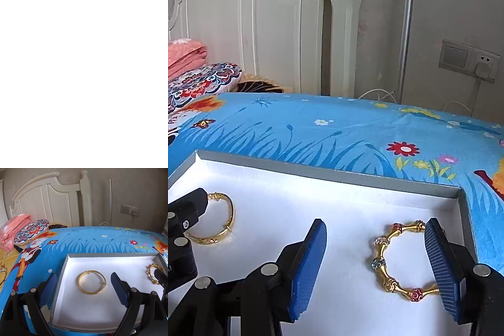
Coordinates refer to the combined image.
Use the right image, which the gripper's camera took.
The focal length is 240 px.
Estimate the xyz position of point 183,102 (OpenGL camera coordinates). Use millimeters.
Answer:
(-451, 185, -558)

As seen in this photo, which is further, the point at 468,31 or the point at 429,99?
the point at 429,99

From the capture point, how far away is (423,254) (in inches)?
6.58

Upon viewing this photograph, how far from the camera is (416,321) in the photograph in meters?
0.127

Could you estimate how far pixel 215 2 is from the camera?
78.8 centimetres

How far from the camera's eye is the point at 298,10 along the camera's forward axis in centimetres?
65.6

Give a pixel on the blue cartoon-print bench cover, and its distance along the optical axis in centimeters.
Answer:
(336, 137), 31.4 centimeters

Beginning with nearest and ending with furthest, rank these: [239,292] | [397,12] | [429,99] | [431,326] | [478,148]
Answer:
1. [239,292]
2. [431,326]
3. [478,148]
4. [397,12]
5. [429,99]

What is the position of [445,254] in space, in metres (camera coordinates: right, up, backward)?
(0.042, -0.035, -0.081)

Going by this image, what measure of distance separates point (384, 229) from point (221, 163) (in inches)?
7.31

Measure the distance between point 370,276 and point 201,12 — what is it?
1.337m

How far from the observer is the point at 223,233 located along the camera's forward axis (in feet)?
0.606

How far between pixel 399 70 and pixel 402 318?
0.599 meters

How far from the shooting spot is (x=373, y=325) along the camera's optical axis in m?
0.130

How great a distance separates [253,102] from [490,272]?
417mm

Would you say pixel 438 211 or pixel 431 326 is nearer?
pixel 431 326

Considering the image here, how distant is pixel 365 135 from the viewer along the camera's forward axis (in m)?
0.317

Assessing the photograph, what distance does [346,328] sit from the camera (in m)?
0.130
